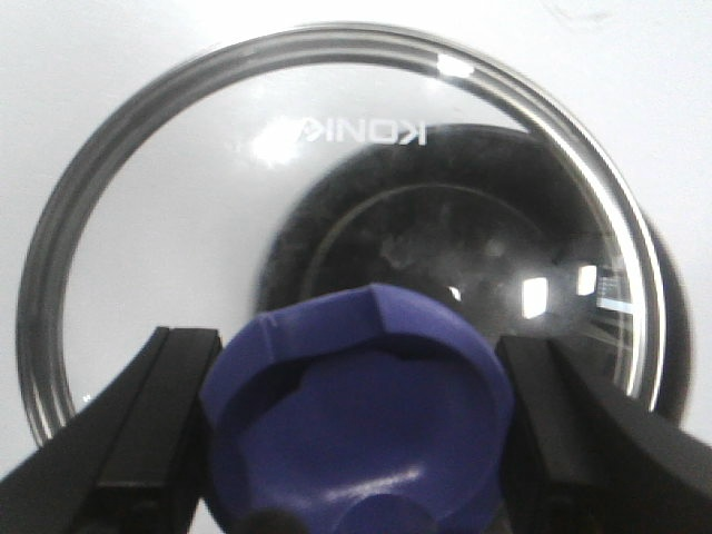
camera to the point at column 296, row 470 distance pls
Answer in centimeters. Approx. 9.3 centimeters
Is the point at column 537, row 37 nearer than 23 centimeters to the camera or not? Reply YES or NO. NO
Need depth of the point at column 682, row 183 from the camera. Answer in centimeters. Approx. 29.7 centimeters
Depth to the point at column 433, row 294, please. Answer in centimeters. Approx. 28.9 centimeters
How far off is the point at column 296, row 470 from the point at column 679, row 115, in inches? Approx. 11.7 inches
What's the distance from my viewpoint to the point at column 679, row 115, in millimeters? Approx. 298 millimeters
